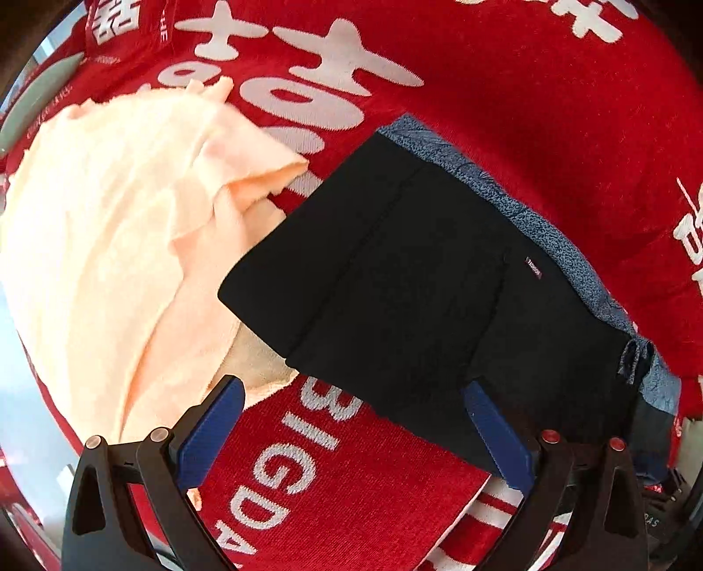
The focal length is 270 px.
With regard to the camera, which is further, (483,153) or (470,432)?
(483,153)

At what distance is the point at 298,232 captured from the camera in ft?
0.415

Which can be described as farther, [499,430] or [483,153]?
[483,153]

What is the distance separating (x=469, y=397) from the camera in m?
0.098

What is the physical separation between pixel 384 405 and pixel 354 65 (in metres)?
0.312

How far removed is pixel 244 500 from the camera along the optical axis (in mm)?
120

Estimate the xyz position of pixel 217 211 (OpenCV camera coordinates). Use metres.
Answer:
(-0.083, -0.053, 0.145)

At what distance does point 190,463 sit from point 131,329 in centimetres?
11.5

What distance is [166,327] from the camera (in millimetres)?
131

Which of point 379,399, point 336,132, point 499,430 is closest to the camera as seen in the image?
point 499,430

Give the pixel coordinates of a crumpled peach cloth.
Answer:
(110, 228)

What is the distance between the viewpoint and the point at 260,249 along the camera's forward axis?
0.384ft

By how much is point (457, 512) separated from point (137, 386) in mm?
228

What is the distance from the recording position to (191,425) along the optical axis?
0.067m

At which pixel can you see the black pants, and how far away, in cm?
[417,272], 13.8 cm

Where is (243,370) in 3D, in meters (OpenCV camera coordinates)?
(-0.059, 0.038, 0.135)

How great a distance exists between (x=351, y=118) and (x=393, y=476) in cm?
27.7

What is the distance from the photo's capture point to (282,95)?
20.3cm

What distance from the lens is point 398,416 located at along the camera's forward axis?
13.3 cm
